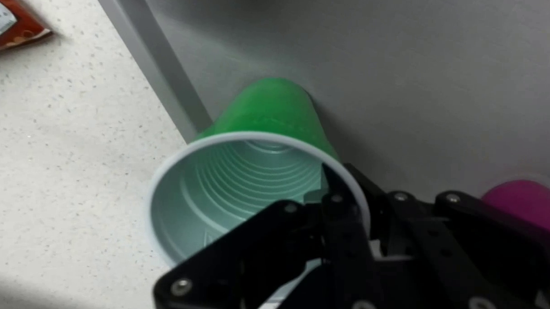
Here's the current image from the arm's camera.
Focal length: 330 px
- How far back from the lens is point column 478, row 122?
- I'd say 22.8 centimeters.
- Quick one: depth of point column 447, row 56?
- Point column 447, row 56 sits about 20.8 centimeters away.
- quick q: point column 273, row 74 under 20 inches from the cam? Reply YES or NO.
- YES
